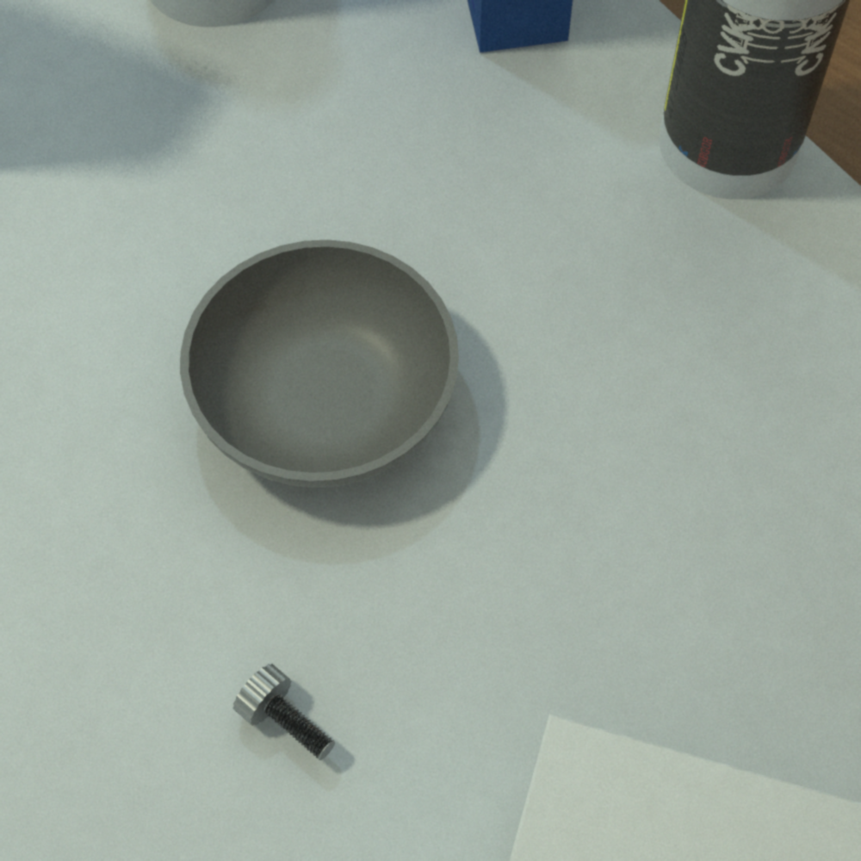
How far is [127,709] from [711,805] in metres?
0.191

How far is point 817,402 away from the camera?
0.577 meters

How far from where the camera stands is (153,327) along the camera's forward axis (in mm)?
592

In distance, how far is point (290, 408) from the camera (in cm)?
57.1

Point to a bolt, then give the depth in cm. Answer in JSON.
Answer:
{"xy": [273, 704], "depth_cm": 51.1}

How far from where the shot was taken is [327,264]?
0.579m

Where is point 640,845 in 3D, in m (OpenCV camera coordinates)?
(0.060, 0.118, 0.456)

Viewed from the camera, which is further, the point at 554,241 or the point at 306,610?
the point at 554,241

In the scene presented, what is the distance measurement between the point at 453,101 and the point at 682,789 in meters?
0.302

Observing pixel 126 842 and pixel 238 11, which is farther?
pixel 238 11

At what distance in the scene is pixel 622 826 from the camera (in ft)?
1.504

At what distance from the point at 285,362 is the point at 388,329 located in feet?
0.129

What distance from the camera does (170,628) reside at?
21.13 inches

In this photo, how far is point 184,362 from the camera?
0.550 meters

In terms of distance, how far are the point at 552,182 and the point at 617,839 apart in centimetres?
27.0

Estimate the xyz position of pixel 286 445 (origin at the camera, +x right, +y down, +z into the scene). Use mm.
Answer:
(-51, 5, 564)

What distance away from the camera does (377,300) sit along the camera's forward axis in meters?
0.581
